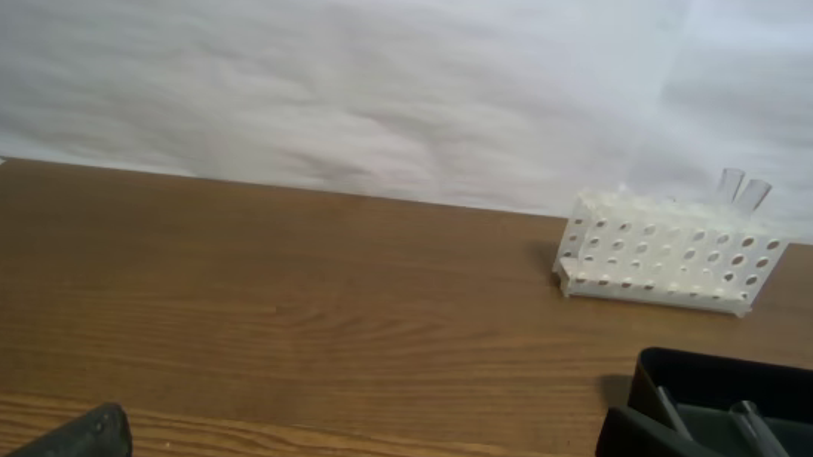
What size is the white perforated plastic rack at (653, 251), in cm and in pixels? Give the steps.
Actual span ≈ 19.1 cm
Edges: (562, 236), (777, 260)
Span in the image = √((777 − 562)² + (260 − 236)²) = 216 px
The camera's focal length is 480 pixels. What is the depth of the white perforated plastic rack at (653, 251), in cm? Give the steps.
Distance = focal length × actual span ÷ span in the image = 480 × 19.1 ÷ 216 = 42.4 cm
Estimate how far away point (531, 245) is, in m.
0.553
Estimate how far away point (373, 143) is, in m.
0.596
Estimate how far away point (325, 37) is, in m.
0.538
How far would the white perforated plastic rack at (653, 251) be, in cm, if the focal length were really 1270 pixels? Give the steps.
Distance = focal length × actual span ÷ span in the image = 1270 × 19.1 ÷ 216 = 112.3 cm
